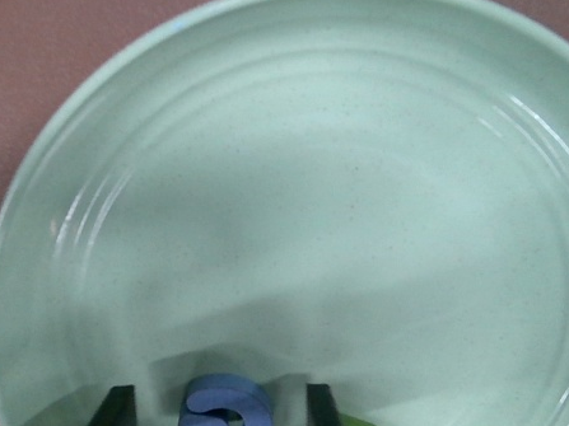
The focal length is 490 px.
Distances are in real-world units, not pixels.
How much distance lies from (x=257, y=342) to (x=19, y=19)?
0.12 m

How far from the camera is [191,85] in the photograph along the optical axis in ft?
0.44

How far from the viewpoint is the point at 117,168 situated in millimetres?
141

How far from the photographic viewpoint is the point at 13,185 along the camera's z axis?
0.396ft

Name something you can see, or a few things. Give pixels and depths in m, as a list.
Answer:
- blue letter (224, 421): 0.157 m

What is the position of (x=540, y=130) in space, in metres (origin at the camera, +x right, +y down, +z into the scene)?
(0.071, -0.023, 0.142)

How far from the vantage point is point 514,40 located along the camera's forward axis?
0.407ft

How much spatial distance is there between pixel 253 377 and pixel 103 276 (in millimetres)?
59

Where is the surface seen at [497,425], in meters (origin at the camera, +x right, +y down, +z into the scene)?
(0.072, 0.072, 0.168)

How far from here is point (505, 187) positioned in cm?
15.1

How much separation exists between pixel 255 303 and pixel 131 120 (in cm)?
6.7

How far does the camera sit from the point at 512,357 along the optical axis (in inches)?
6.44

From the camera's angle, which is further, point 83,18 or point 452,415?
point 452,415

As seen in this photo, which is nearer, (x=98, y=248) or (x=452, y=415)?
(x=98, y=248)

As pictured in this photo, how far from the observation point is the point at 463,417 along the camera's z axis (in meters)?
0.17

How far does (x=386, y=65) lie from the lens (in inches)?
5.49

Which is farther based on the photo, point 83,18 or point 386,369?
point 386,369

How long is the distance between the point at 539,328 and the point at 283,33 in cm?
12.1
